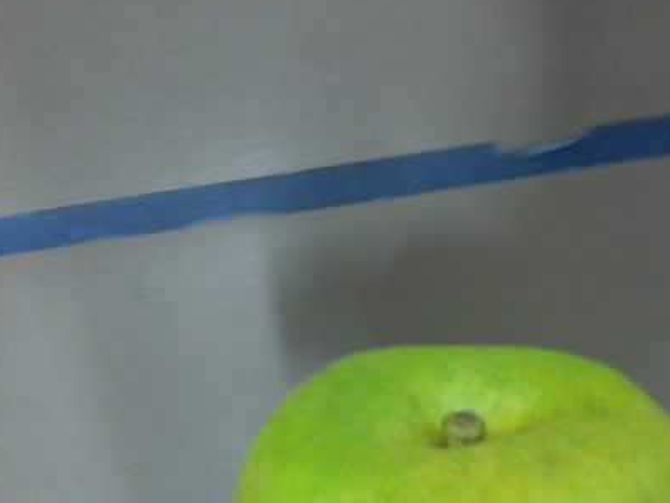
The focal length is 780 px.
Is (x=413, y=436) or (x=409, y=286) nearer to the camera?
(x=413, y=436)

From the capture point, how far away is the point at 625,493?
11.6cm

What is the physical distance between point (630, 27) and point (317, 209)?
8.7 centimetres

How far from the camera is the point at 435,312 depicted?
0.201 metres

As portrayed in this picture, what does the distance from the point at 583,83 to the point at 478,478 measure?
0.109m

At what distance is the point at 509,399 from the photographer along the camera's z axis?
0.139 meters

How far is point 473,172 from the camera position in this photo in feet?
0.631

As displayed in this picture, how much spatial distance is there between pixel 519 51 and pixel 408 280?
0.063 meters

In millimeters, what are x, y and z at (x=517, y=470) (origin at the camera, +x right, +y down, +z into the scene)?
(28, 34, 118)

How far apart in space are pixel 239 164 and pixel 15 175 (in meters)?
0.057

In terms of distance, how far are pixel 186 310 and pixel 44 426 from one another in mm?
53

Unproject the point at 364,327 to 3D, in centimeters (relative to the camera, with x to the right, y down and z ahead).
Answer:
(0.8, 2.0, 20.4)

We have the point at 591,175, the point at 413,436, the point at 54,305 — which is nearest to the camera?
the point at 413,436

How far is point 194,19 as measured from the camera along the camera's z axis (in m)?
0.193

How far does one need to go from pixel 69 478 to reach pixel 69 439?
0.039 feet

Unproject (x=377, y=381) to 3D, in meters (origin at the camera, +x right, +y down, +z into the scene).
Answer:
(0.008, 0.025, 0.147)

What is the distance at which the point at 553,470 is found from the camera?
0.388 feet

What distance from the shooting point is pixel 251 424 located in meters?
0.214

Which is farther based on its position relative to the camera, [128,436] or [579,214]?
[128,436]

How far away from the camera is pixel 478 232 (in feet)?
0.643

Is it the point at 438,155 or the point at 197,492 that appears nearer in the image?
the point at 438,155

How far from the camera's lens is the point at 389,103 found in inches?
7.54

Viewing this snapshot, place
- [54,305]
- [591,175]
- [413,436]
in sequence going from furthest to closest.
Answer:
1. [54,305]
2. [591,175]
3. [413,436]
